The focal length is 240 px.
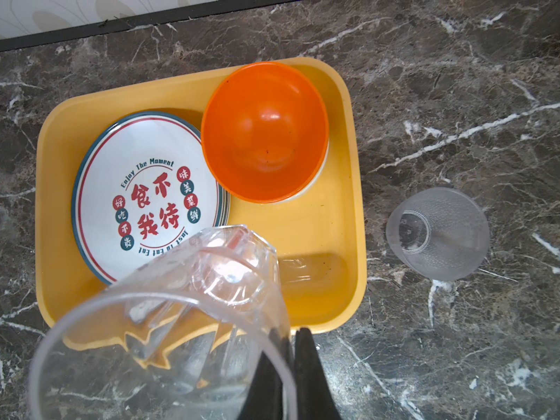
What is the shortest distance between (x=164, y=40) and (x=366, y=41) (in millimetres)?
282

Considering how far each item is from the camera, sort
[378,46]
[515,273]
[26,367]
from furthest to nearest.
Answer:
[26,367], [378,46], [515,273]

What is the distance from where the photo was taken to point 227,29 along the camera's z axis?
327mm

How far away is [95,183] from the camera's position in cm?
30.7

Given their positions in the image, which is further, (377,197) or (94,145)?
(94,145)

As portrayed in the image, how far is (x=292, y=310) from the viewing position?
24.6 centimetres

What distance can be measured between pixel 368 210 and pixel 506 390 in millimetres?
230

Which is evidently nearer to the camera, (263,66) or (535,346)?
(263,66)

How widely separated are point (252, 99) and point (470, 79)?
10.25 inches

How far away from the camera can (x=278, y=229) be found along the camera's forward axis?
0.29 metres

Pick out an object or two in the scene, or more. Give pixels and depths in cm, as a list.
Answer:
- grey cup [437, 233]: 25.5 cm

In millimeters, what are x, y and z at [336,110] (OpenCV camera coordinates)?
(59, -96, 239)

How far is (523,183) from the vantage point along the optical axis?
25.1cm

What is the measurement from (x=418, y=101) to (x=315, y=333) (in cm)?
27.2

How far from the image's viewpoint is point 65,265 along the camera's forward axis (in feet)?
0.95

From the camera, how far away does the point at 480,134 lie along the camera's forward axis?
26.2 centimetres

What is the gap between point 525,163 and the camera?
0.25m

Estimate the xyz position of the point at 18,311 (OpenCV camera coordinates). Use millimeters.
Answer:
(-379, 138, 359)
